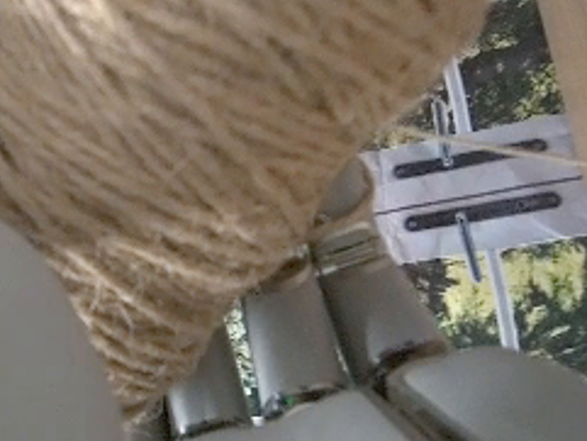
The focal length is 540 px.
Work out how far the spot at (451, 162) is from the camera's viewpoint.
Approximately 57.6 cm.
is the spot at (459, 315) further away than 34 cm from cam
Yes
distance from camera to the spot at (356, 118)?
Depth: 8.4 cm.
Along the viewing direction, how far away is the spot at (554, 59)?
59.7 cm or so.
